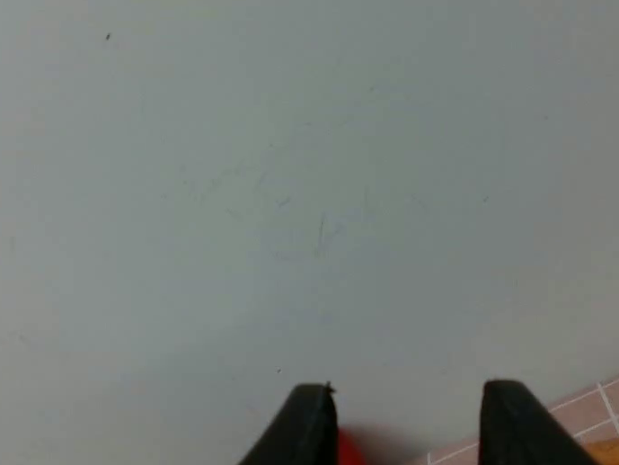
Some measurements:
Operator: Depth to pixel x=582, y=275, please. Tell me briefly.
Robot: Measured from the camera, pixel x=582, y=275 is 58.6 cm away.
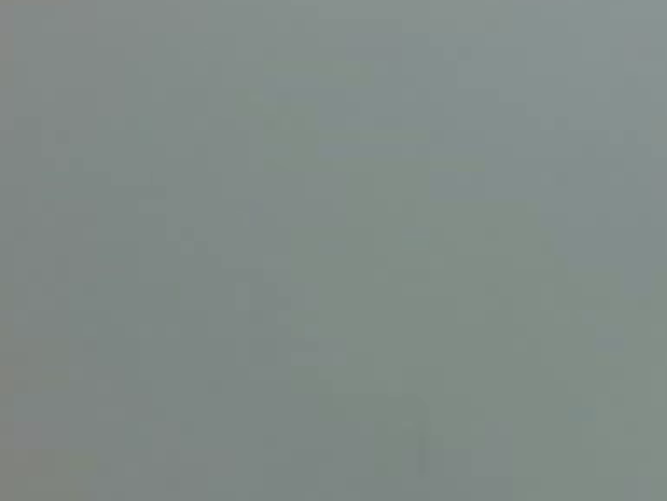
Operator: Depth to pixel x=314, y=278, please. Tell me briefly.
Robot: Measured from the camera, pixel x=314, y=278 is 55.3 cm away.
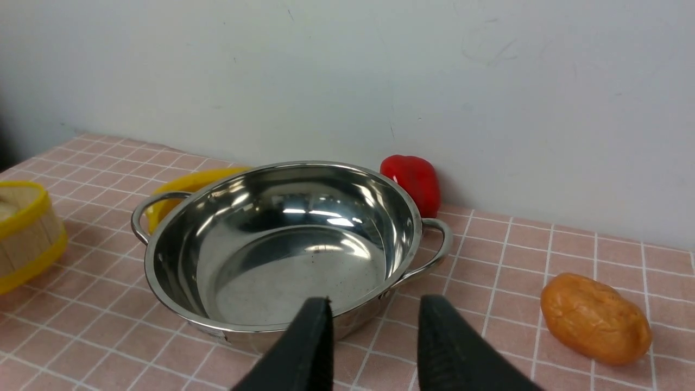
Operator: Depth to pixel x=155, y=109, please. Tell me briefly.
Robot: Measured from the camera, pixel x=155, y=109 is 81.2 cm away.
